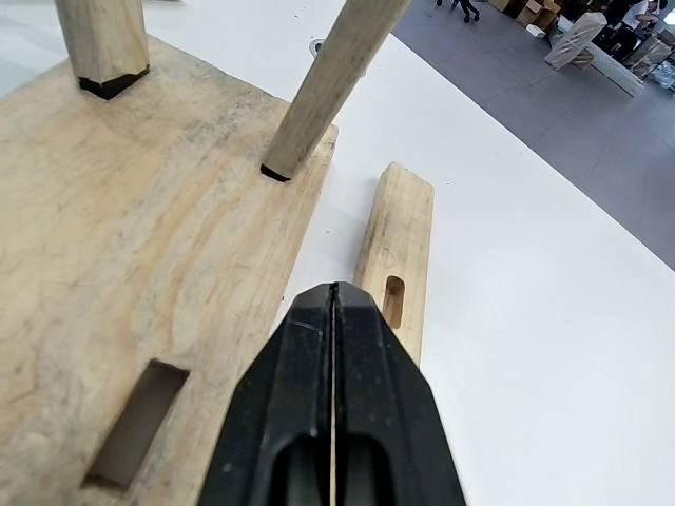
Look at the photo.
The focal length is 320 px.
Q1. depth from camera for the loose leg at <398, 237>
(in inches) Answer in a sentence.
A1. The loose leg at <398, 237> lies at roughly 7.0 in from the camera.

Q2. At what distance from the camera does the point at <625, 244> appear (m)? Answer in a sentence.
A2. The estimated depth of the point at <625, 244> from the camera is 0.331 m.

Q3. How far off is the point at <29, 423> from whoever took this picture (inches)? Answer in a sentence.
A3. The z-distance from the camera to the point at <29, 423> is 3.4 in.

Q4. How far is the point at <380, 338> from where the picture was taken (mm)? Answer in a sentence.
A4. The camera is separated from the point at <380, 338> by 68 mm.

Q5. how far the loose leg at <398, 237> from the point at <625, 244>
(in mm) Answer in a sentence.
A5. The point at <625, 244> lies at a distance from the loose leg at <398, 237> of about 308 mm.

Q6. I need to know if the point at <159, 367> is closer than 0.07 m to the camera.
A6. No

